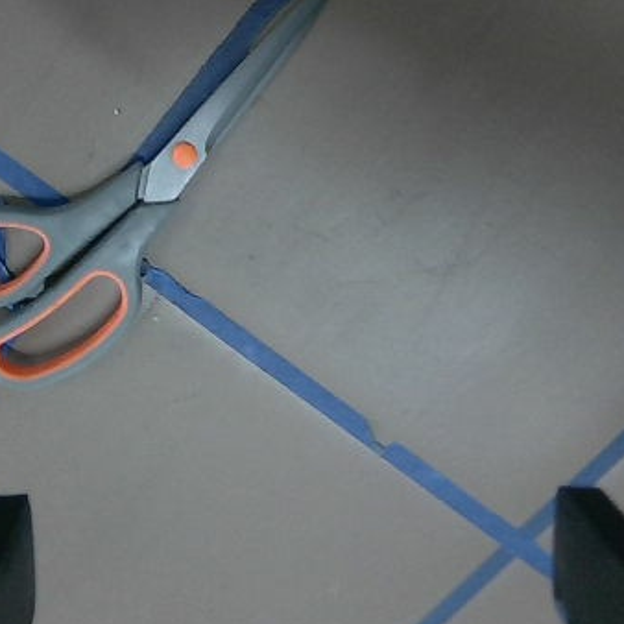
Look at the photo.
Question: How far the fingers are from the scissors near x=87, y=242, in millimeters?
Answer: Around 156 mm

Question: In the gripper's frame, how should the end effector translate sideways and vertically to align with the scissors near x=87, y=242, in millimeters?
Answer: Left: 59 mm, up: 31 mm

